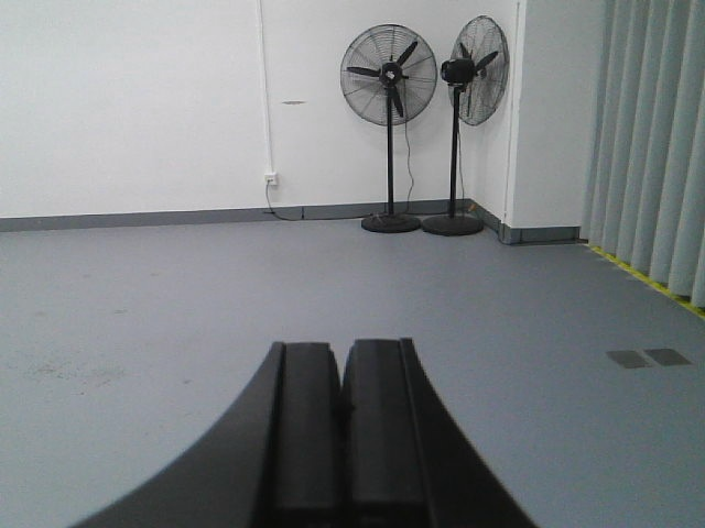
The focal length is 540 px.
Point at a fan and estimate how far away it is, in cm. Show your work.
Pixel: (388, 68)
Opposite edges: (388, 24), (388, 232)
Span in pixels = 232 - 24 = 208 px
Actual span ~ 134.8 cm
Depth = focal length * actual span / span in pixels = 540 * 134.8 / 208 = 350.0 cm
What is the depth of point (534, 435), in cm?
157.6
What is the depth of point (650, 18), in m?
2.44
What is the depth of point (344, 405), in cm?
10.7
